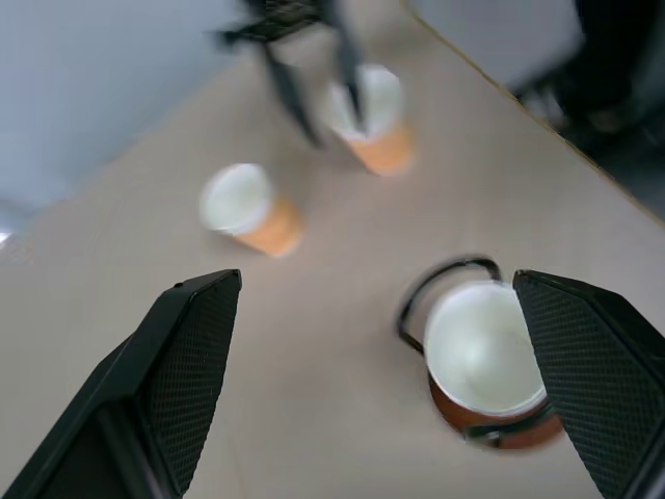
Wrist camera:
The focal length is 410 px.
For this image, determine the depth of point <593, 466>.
7.4cm.
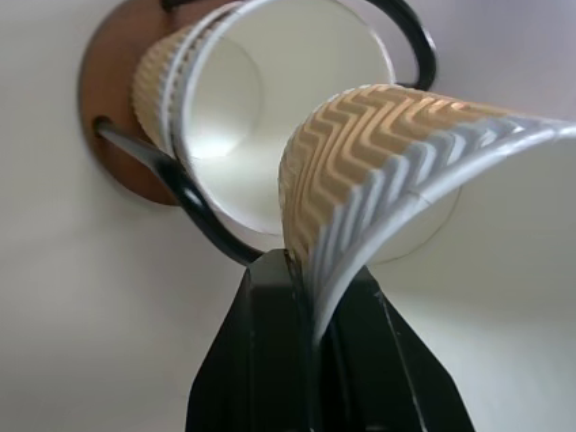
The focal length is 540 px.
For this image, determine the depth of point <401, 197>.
7.2cm.
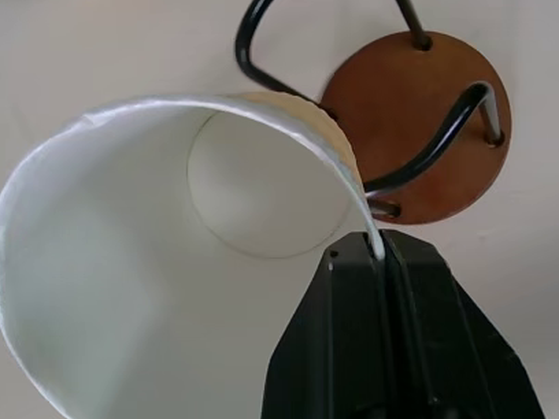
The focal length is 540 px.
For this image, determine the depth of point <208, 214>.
17.4cm.
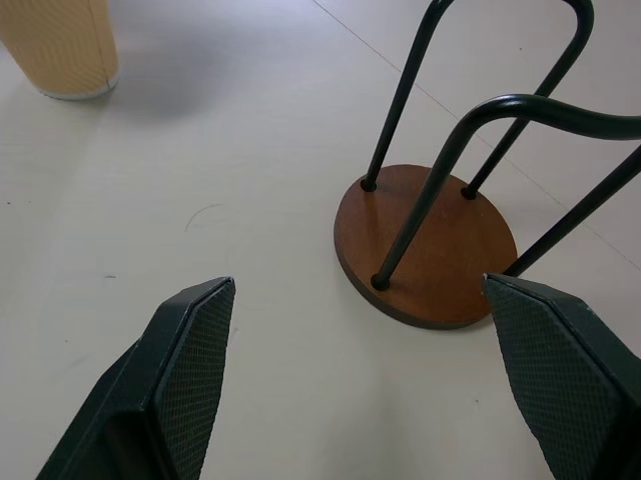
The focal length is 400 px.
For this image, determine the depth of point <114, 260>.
20.5cm.
